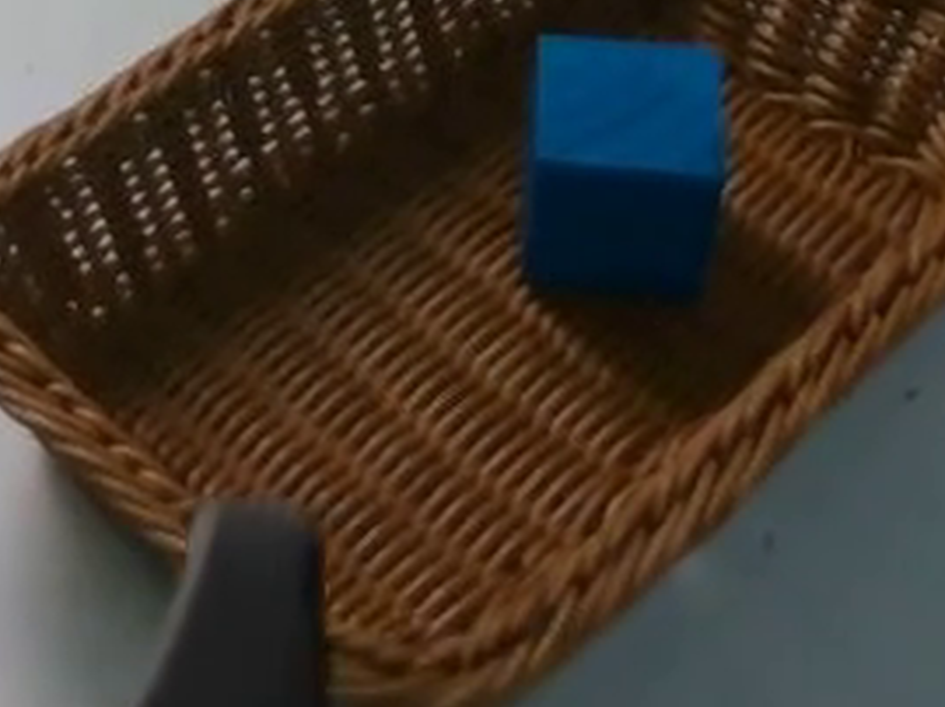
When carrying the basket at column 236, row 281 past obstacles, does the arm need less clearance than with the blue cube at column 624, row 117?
No.

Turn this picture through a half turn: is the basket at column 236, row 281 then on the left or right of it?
Right.

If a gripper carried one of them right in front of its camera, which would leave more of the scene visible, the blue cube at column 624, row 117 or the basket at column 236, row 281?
The blue cube.

